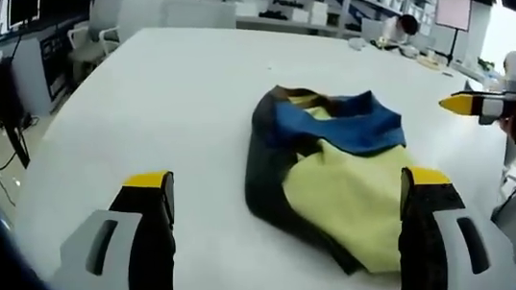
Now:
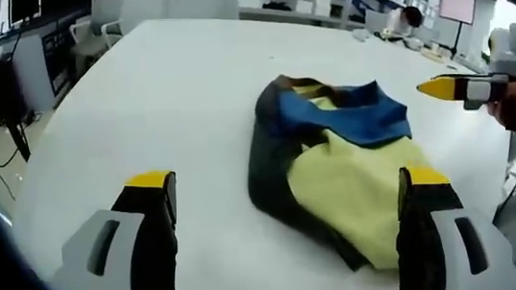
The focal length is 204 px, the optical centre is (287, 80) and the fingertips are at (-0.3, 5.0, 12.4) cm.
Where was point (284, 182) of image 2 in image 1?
[280, 190]
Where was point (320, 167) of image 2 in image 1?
[315, 175]
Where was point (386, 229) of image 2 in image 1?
[380, 233]
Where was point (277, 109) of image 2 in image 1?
[273, 119]
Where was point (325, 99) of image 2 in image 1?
[320, 109]
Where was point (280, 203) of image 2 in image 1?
[276, 209]
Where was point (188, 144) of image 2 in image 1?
[186, 151]
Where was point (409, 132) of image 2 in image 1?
[403, 141]
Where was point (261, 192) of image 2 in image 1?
[258, 199]
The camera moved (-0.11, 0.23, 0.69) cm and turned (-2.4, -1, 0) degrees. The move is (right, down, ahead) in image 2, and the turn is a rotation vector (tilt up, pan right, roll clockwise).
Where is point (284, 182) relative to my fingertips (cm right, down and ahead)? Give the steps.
Same point in image 1: (280, 190)
Lens distortion: too large to triangulate
Depth ≈ 16.0 cm
Right of the camera ≈ -0.2 cm
Down from the camera ≈ 8.8 cm
From the fingertips = (right, down, depth) - fingertips = (-0.2, 8.8, 16.0) - (-0.3, 5.0, 12.4) = (0.1, 3.8, 3.6) cm
Between the fingers? no
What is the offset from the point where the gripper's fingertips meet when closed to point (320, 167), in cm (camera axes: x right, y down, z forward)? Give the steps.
Same point in image 1: (315, 175)
Lens distortion: small
Corrected for the turn = (315, 175) rotated by (2.4, 1, 0) degrees = (318, 165)
Disparity in x = 318 - 320 = -2 px, too small to triangulate
Depth ≈ 18.4 cm
Right of the camera ≈ 3.3 cm
Down from the camera ≈ 8.4 cm
From the fingertips = (right, down, depth) - fingertips = (3.3, 8.4, 18.4) - (-0.3, 5.0, 12.4) = (3.6, 3.4, 6.0) cm
Between the fingers? no
